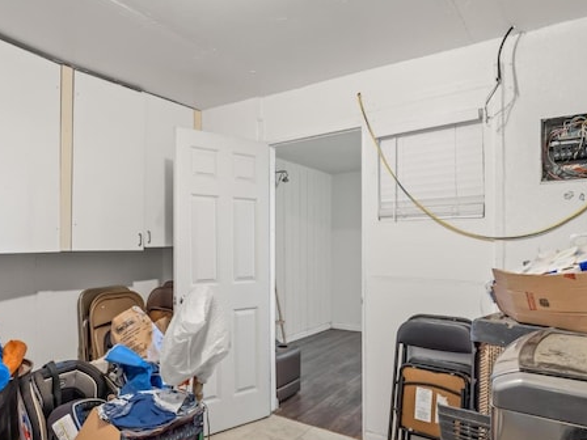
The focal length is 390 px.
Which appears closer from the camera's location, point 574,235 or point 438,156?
point 574,235

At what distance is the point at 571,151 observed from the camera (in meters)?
2.14

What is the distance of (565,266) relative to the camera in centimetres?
155

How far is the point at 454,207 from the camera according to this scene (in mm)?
2440

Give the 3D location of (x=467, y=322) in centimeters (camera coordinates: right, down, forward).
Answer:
(96, 58, 227)

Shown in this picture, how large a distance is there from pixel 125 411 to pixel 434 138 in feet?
7.28

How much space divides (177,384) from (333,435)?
56.6 inches

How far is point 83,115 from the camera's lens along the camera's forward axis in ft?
8.04

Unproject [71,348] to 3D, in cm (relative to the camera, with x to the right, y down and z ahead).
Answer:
(-159, 92, 262)

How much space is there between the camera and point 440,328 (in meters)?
2.28

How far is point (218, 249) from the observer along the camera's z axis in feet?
8.99

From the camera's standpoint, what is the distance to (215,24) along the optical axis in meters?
2.08

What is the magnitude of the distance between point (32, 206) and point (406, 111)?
2.32m

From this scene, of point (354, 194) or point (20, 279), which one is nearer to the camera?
point (20, 279)

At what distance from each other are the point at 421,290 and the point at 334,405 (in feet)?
4.41

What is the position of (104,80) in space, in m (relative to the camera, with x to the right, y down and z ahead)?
(-1.27, -0.93, 2.59)

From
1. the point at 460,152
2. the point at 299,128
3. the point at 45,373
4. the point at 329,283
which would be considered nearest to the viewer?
the point at 45,373

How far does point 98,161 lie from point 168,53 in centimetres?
83

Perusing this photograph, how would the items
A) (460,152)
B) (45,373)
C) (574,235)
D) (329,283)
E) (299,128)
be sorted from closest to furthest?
1. (45,373)
2. (574,235)
3. (460,152)
4. (299,128)
5. (329,283)

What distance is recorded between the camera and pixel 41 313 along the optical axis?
2460 mm

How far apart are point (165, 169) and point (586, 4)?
259cm

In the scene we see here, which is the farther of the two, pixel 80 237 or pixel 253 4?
pixel 80 237

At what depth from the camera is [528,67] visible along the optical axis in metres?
2.28
